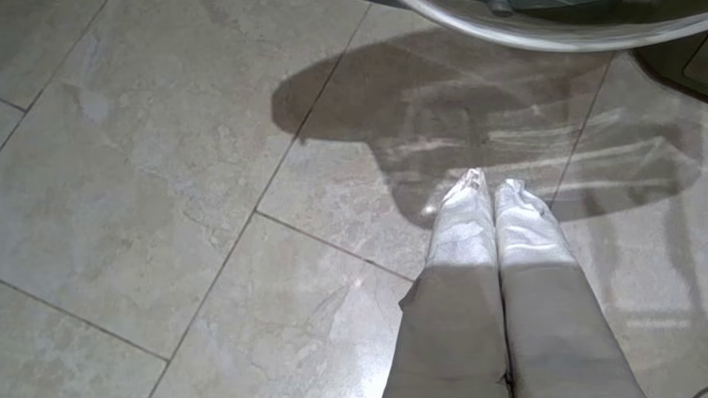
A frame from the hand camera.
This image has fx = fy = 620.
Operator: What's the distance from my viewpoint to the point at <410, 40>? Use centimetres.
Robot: approximately 85.3 cm
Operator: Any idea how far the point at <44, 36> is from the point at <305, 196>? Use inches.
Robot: approximately 16.7 in
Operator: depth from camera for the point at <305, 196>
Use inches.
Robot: approximately 31.2 in
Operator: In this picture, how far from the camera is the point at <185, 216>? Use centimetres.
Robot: approximately 79.8 cm
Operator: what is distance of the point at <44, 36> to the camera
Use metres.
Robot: approximately 0.903 m
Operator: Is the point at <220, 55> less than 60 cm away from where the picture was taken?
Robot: nope
